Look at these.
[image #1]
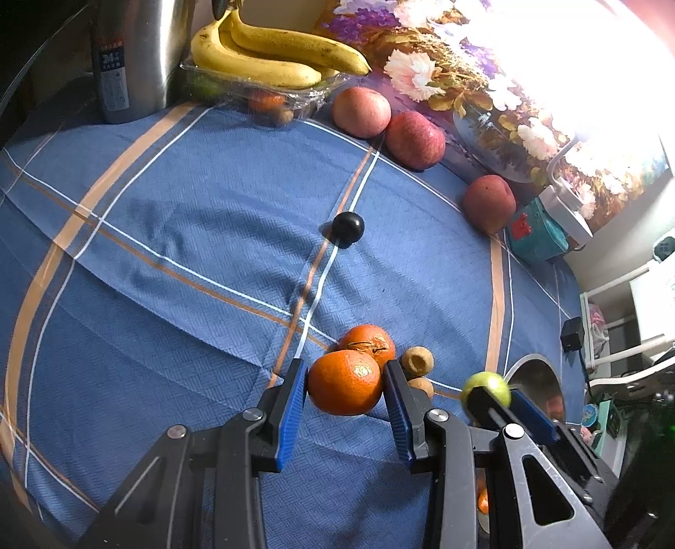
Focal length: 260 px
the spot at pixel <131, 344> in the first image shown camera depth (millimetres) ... 132
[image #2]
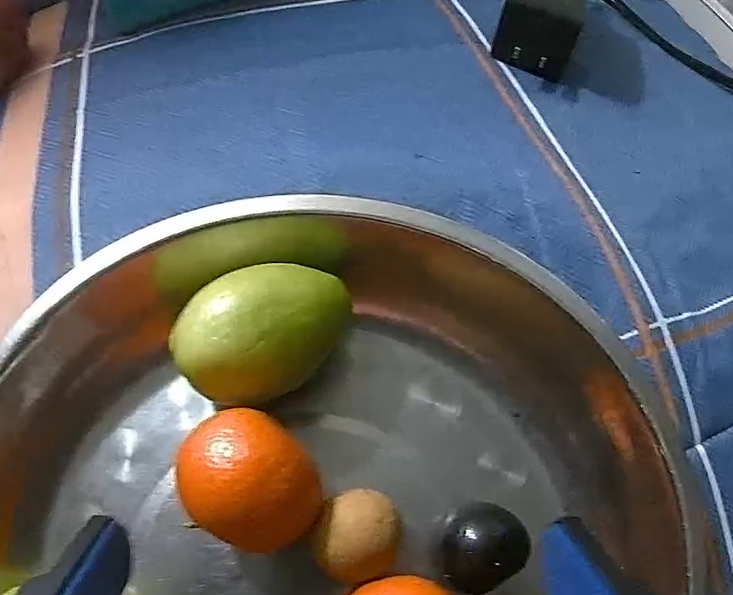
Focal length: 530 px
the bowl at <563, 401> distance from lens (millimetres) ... 155
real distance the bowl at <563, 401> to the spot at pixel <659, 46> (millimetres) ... 262
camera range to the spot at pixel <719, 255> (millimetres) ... 202
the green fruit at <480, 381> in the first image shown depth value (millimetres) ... 151
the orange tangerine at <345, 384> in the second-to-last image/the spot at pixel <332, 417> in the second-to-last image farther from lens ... spot at pixel <332, 417> in the second-to-last image
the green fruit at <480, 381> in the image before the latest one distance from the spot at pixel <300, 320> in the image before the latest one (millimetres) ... 134
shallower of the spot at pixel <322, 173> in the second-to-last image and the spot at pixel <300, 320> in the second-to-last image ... spot at pixel <300, 320> in the second-to-last image
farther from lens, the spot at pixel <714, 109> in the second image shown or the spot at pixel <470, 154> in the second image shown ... spot at pixel <714, 109> in the second image shown
